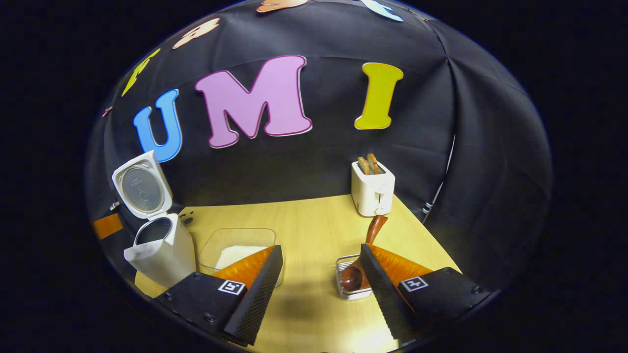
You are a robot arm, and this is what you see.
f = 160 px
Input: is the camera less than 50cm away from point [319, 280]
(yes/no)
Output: Yes.
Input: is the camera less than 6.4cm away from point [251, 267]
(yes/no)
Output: No.
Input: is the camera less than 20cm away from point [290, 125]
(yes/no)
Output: No.
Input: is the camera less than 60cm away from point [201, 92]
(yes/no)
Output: Yes.
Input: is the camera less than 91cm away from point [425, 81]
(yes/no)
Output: Yes.
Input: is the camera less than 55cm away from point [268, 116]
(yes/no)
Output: Yes.
